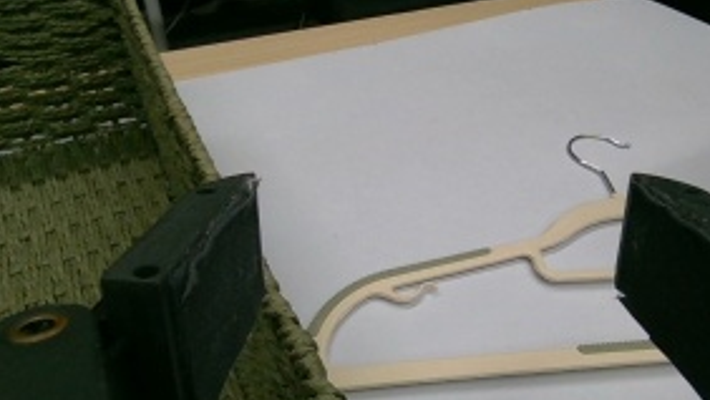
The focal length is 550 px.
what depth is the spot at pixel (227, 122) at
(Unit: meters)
0.424 meters

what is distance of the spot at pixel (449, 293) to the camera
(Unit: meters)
0.292 meters

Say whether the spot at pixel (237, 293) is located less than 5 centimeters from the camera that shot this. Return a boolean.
False

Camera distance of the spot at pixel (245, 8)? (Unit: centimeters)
201.3 centimeters

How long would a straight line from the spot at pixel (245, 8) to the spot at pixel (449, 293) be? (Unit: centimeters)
192.4 centimeters

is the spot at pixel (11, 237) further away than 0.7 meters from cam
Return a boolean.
False

